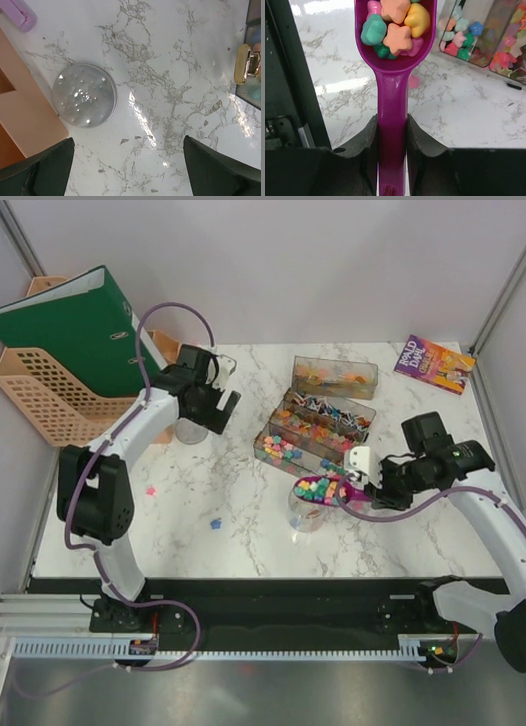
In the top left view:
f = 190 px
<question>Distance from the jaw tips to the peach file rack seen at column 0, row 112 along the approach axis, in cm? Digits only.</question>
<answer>4.3</answer>
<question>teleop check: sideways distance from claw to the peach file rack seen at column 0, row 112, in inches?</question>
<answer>left: 5.0</answer>
